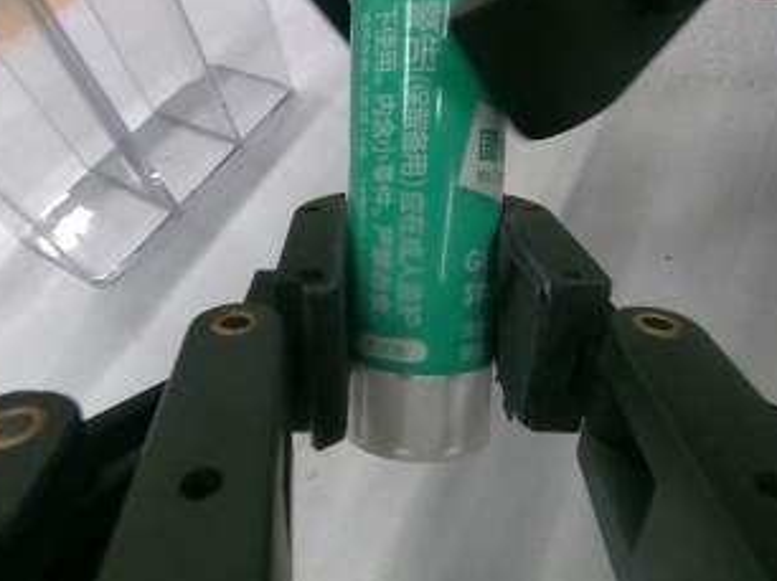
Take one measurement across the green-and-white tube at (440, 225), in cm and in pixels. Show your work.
Actual span ≈ 2.6 cm
Edges: (351, 224), (495, 226)
Span in the image = √((495 - 351)² + (226 - 224)²) = 144 px
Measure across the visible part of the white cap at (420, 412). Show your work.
Actual span ≈ 1.5 cm
Edges: (420, 376), (420, 460)
Span in the image = 460 - 376 = 84 px
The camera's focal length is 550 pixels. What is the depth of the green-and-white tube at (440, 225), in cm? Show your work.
Distance from the camera = focal length × actual span / span in the image = 550 × 2.6 / 144 = 9.9 cm
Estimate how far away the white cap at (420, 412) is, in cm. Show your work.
Distance from the camera = focal length × actual span / span in the image = 550 × 1.5 / 84 = 9.8 cm
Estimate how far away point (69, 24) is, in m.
0.158
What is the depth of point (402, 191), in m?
0.094
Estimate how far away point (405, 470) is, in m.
0.154
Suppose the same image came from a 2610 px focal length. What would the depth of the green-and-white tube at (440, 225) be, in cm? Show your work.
Distance from the camera = focal length × actual span / span in the image = 2610 × 2.6 / 144 = 47.1 cm
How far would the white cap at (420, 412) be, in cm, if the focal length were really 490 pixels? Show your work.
Distance from the camera = focal length × actual span / span in the image = 490 × 1.5 / 84 = 8.8 cm
